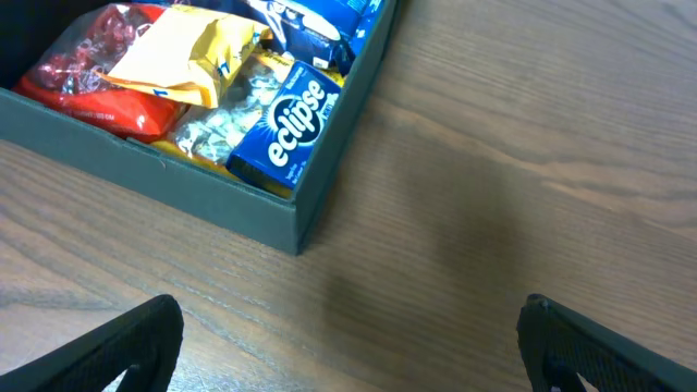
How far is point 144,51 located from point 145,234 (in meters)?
0.103

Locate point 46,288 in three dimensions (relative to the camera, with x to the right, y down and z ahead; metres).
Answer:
(-0.164, 0.051, 0.191)

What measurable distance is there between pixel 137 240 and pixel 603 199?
320mm

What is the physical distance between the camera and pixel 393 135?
0.857 ft

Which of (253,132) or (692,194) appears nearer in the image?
(253,132)

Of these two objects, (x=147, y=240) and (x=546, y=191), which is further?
(x=546, y=191)

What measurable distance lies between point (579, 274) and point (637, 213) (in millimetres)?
76

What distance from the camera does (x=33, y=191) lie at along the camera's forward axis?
0.212 meters

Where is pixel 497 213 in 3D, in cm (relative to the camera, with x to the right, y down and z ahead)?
(10.5, 1.4, 24.4)

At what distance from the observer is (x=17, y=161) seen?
8.61 inches

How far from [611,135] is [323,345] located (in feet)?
0.925

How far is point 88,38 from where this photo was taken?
0.209 m

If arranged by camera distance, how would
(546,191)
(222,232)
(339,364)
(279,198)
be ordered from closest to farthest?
(279,198)
(339,364)
(222,232)
(546,191)

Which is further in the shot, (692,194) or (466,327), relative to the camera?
(692,194)

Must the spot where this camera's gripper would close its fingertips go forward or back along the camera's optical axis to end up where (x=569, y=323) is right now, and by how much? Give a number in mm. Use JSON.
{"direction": "back", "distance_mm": 19}

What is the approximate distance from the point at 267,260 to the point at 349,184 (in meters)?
0.073

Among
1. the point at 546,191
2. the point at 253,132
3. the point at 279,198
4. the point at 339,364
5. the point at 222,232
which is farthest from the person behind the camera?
the point at 546,191

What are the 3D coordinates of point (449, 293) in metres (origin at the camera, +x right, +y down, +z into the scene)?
(0.064, 0.061, 0.217)

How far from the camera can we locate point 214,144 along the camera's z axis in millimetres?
196

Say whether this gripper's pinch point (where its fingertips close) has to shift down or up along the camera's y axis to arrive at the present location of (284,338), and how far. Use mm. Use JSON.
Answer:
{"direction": "down", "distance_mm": 45}

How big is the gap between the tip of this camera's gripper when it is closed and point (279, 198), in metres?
0.066

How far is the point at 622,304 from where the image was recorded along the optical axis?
0.749ft

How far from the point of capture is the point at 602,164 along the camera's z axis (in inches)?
10.78

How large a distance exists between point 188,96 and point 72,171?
0.110 meters

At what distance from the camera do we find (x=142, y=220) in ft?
0.699

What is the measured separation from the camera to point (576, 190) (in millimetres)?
261

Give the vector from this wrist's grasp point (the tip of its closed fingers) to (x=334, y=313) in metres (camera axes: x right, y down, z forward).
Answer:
(-0.006, 0.034, 0.110)
